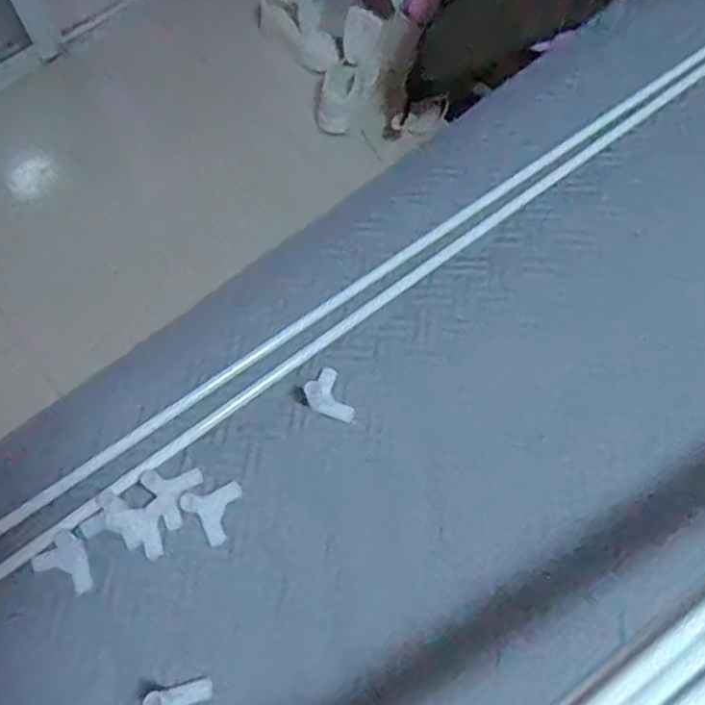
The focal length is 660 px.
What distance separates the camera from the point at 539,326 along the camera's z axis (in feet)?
2.717

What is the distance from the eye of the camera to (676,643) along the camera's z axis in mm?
445

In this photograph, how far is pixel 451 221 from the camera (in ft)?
2.850

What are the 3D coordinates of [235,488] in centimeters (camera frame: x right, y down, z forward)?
(-13.1, 15.2, 72.8)

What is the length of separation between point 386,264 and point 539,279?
193 millimetres

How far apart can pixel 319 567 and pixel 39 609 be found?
0.297 m

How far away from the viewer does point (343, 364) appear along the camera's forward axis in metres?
0.789

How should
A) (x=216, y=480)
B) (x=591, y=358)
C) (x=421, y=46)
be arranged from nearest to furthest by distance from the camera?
(x=216, y=480) < (x=591, y=358) < (x=421, y=46)

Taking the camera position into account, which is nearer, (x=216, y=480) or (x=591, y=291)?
(x=216, y=480)

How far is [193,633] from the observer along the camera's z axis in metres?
0.669

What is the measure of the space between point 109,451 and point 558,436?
1.691 ft

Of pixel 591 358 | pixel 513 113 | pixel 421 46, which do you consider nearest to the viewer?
pixel 591 358

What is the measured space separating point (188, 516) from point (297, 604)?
0.491 ft

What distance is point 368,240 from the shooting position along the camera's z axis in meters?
0.857

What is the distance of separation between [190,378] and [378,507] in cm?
26.6

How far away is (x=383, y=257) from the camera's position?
845 mm

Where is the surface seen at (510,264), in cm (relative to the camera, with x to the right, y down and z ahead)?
(20.0, -11.1, 85.6)

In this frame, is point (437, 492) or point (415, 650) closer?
point (415, 650)

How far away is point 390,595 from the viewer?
69.7cm

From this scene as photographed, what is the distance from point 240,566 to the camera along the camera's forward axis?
702 millimetres

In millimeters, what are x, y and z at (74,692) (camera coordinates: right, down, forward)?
(-279, 342, 644)

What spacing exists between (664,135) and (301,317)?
0.560 m
